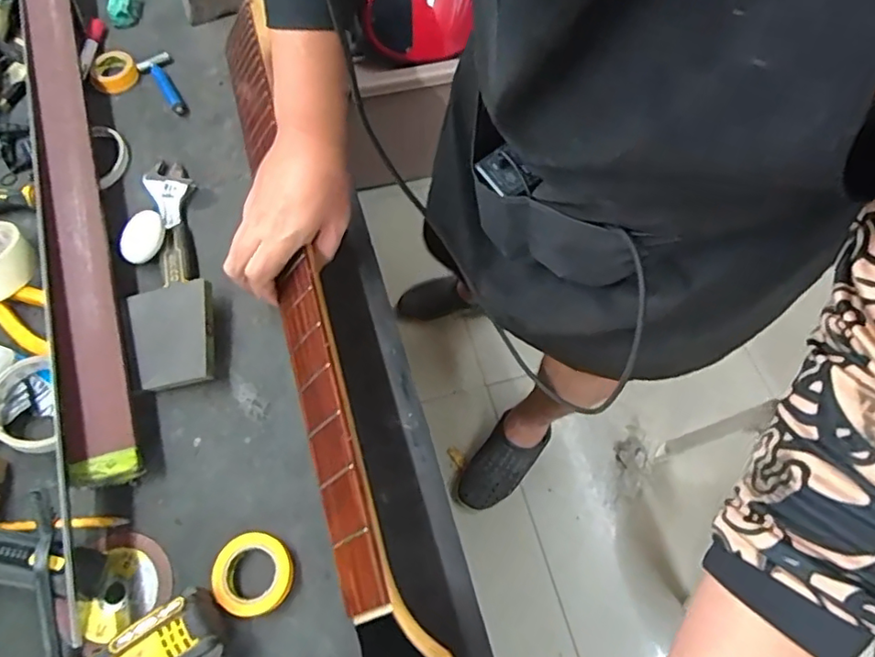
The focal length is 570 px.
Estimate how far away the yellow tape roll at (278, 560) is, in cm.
44.9
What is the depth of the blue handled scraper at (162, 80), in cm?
70.0
